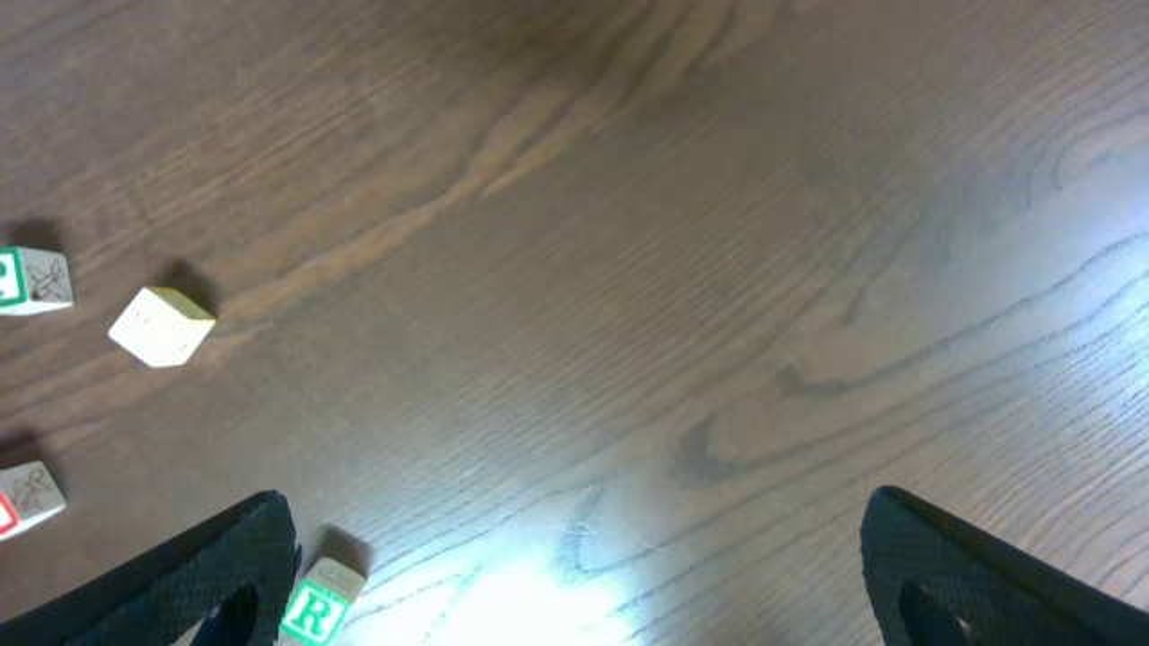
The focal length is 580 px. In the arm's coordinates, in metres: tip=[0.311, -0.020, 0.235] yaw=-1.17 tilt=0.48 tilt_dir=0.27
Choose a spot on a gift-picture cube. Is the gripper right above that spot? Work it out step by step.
Gift-picture cube: at (33, 503)
Going straight down, the gripper lands at: (542, 401)
Gap right in the image ~ -0.265 m
Gap up in the image ~ -0.052 m
Image right, in the arm's axes = (cos(yaw), sin(yaw)) = (cos(-1.17), sin(-1.17)) = (0.390, -0.921)
Image up, in the arm's axes = (-sin(yaw), cos(yaw)) = (0.921, 0.390)
Move = gap right * image right + gap up * image up = -0.265 * (0.390, -0.921) + (-0.052) * (0.921, 0.390) = (-0.151, 0.224) m
New position = tip + move = (0.311, -0.020) + (-0.151, 0.224) = (0.160, 0.204) m
Distance to move = sqrt((-0.151)**2 + 0.224**2) = 0.270 m
Lined up (within 0.02 m)? 0.270 >= 0.02, so no
